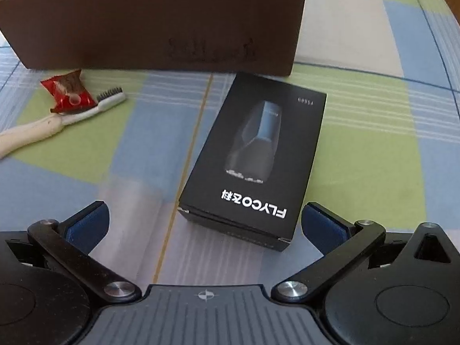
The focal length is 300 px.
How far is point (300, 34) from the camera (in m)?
0.327
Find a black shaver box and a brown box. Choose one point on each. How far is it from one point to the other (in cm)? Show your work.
Black shaver box: pixel (249, 178), depth ≈ 19.4 cm
Brown box: pixel (194, 16), depth ≈ 24.4 cm
Offset in the image plane ≈ 13.8 cm
Depth offset = 24.4 − 19.4 = 5.0 cm
Straight-line distance = √(offset in the image plane² + depth offset²) = √(13.8² + 5.0²) = 14.7 cm
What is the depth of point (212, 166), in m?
0.202
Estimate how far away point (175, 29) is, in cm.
26.1
